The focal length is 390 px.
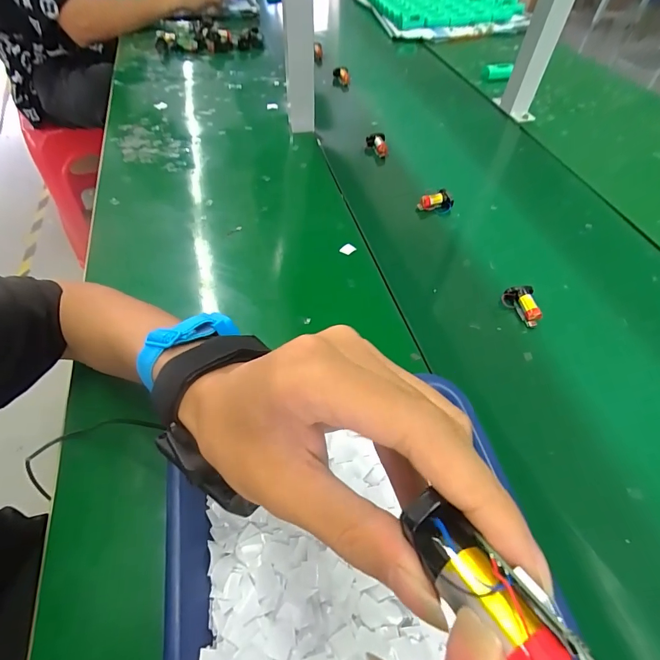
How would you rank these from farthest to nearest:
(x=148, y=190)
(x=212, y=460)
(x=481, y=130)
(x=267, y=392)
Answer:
(x=481, y=130) > (x=148, y=190) > (x=212, y=460) > (x=267, y=392)

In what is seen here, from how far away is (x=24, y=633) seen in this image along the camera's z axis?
258mm

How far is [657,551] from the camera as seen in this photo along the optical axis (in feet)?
1.16

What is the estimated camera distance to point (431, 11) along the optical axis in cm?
110.4

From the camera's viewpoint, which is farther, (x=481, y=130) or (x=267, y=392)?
(x=481, y=130)

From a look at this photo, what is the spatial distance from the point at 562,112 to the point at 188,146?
734 millimetres

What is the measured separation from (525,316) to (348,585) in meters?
0.34

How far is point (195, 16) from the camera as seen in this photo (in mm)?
1014

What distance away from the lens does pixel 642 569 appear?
0.35 meters

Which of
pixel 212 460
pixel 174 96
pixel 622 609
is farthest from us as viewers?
pixel 174 96

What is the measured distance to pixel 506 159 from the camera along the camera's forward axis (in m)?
0.80

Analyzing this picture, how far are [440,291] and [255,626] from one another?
0.91m

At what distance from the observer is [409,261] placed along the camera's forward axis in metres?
1.02

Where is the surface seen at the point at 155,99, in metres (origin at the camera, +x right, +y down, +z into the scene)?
(-0.326, -0.431, 0.719)

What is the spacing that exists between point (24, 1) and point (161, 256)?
84.3 centimetres

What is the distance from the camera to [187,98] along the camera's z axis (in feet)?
2.51

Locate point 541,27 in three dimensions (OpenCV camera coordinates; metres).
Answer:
(0.365, -0.521, 0.664)

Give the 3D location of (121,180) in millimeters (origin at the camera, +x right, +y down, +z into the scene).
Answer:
(-305, -219, 565)

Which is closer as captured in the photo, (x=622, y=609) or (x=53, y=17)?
(x=622, y=609)

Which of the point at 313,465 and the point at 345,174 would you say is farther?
the point at 345,174

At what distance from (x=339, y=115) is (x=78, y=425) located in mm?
842

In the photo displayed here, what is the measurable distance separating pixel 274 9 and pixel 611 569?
187.7cm

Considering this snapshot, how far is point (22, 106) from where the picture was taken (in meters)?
1.04
